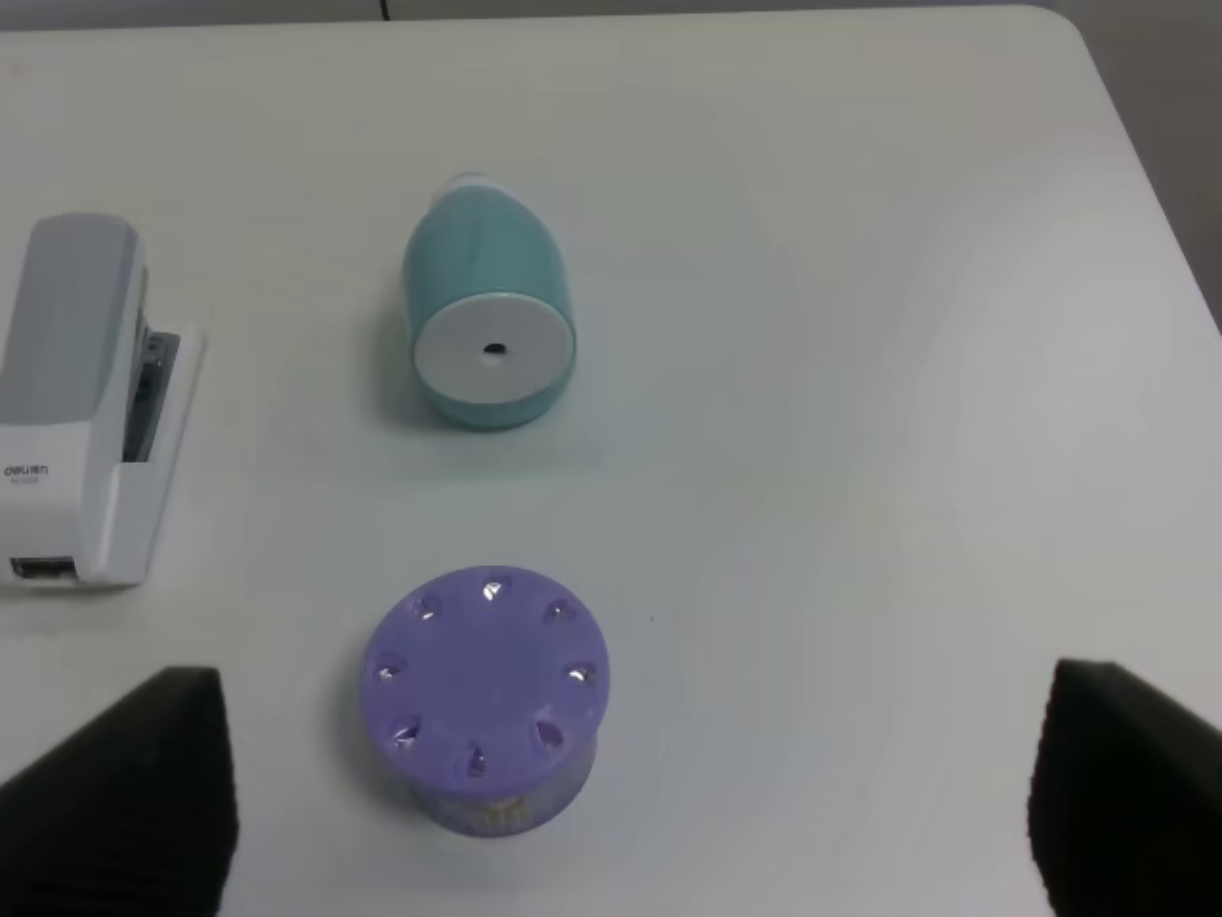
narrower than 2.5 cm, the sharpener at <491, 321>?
no
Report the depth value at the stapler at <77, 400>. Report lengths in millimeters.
409 mm
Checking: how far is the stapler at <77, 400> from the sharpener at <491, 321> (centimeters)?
14.6 cm
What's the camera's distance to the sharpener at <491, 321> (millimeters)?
415 mm
